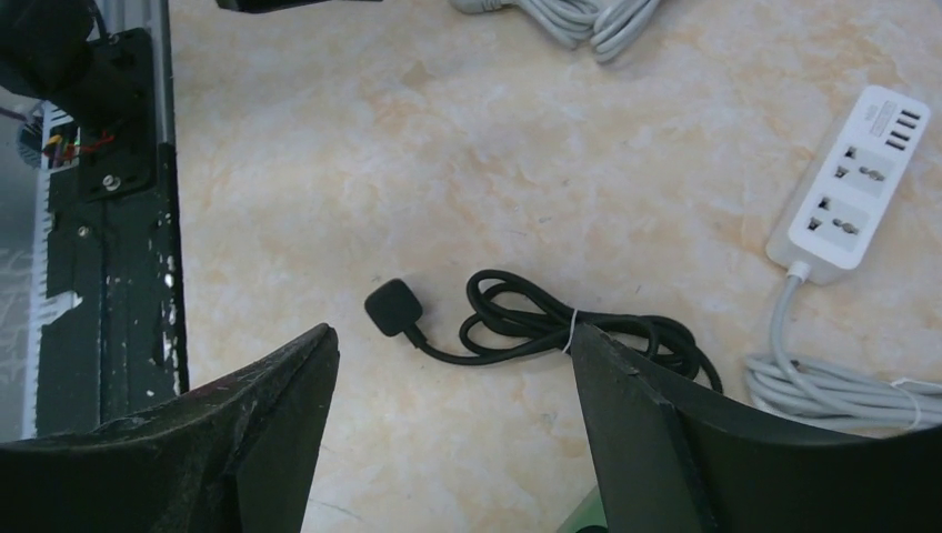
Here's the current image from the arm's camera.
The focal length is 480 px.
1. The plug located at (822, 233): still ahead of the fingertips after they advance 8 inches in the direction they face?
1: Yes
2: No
2: No
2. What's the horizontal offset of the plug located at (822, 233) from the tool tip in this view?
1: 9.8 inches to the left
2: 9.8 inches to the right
2: 9.8 inches to the right
